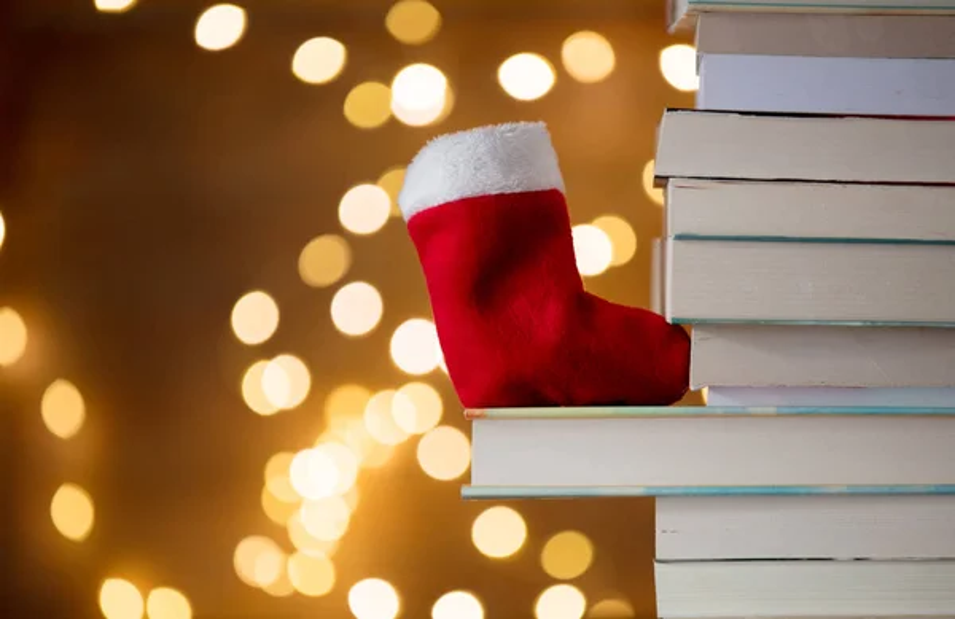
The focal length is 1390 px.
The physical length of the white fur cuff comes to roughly 2.2 inches.
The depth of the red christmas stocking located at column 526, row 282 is 19.5 inches.
